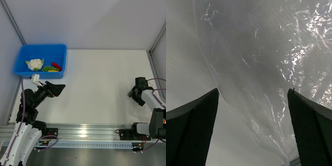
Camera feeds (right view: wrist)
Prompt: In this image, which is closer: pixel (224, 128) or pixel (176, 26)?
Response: pixel (176, 26)

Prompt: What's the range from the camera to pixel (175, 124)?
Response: 7.3 cm

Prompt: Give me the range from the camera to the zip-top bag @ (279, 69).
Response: 19.2 cm

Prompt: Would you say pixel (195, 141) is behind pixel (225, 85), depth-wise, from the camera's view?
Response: no

